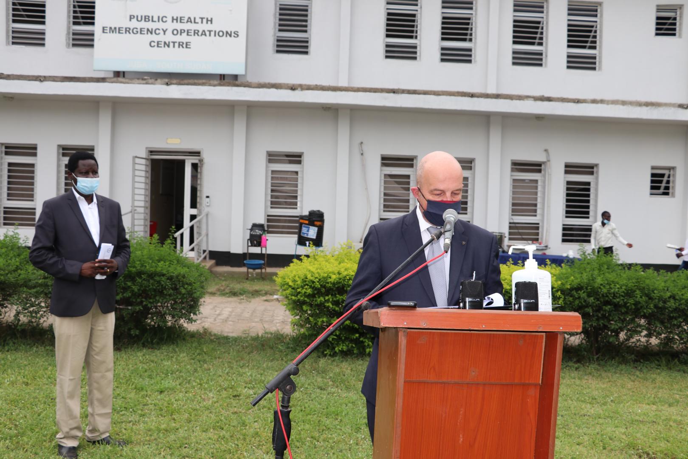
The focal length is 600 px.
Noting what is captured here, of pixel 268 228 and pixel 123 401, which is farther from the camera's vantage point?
pixel 268 228

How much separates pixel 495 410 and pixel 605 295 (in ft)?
18.4

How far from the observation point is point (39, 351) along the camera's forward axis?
7.22m

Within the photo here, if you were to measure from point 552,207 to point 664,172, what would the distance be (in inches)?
128

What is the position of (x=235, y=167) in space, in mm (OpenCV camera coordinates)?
(-2746, -1568, 15086)

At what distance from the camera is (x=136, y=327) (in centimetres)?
757

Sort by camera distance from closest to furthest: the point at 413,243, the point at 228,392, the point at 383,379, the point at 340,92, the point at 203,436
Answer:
the point at 383,379
the point at 413,243
the point at 203,436
the point at 228,392
the point at 340,92

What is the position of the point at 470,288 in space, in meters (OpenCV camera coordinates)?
(0.48, 0.22, 2.26)

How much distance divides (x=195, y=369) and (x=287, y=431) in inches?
175

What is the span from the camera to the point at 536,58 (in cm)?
1590

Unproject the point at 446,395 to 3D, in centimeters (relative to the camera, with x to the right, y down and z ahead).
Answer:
(35, 57, 204)

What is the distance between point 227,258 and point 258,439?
1086cm

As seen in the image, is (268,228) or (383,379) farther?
(268,228)

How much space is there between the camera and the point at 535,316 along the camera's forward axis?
6.49 ft

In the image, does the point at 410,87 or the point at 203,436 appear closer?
the point at 203,436

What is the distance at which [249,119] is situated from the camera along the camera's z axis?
15.3 m

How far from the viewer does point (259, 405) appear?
5.65 meters

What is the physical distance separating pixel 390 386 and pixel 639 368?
6262mm

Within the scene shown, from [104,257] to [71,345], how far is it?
2.26 ft

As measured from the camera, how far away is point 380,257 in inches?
110

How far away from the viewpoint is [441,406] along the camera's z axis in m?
2.03

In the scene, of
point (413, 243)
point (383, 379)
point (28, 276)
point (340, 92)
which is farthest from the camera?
point (340, 92)

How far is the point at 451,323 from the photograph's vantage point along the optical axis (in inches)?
77.2
